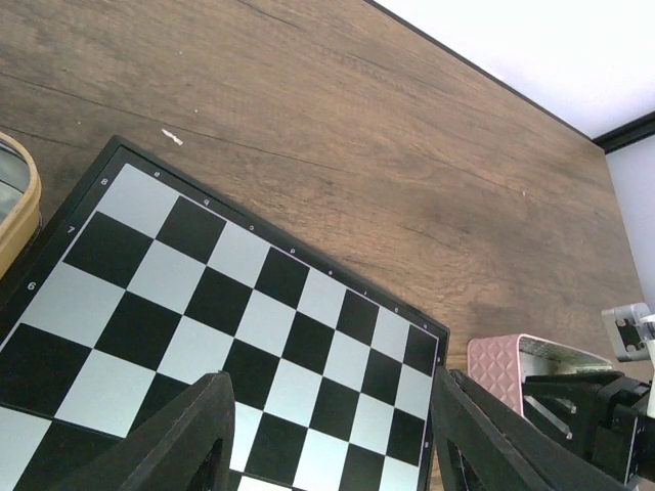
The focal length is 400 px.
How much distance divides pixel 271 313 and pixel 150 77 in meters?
0.176

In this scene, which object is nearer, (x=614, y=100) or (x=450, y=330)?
(x=450, y=330)

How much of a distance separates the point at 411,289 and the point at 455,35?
0.377 metres

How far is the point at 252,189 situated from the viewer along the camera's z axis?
0.930 feet

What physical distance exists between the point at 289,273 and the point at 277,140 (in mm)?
111

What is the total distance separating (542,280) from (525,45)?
0.326 metres

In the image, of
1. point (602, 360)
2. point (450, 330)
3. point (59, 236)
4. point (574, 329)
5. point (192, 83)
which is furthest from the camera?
point (574, 329)

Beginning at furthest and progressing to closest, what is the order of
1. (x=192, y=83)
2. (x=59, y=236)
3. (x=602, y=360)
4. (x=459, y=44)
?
1. (x=459, y=44)
2. (x=602, y=360)
3. (x=192, y=83)
4. (x=59, y=236)

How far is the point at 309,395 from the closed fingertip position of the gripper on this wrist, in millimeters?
160

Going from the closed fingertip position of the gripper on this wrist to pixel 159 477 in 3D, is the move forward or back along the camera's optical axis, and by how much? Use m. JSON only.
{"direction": "back", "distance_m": 0.038}

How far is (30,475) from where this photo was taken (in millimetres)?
164

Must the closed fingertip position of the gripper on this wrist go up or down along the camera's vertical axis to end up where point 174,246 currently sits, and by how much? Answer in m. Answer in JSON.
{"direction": "up", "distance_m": 0.036}

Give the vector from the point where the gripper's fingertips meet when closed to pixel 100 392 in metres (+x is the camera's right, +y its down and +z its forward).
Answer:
(-0.109, 0.032, 0.091)

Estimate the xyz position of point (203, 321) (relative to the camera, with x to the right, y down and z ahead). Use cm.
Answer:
(-7.1, 4.0, 22.2)

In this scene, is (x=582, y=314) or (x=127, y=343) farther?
(x=582, y=314)

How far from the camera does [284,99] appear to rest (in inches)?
12.80

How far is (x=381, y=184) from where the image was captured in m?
0.361

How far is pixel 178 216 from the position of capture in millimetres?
231

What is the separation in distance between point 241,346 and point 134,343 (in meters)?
0.056

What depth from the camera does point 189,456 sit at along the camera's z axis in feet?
0.223

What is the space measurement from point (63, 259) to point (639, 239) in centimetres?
83.8

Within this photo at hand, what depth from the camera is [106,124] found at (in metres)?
0.239

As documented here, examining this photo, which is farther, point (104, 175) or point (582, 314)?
point (582, 314)

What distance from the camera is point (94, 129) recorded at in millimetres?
234

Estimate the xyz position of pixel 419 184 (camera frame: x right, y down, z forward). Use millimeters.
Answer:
(85, -63, 391)

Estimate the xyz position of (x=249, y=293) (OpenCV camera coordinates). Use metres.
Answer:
(-0.050, 0.027, 0.242)

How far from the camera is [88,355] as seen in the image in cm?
18.7
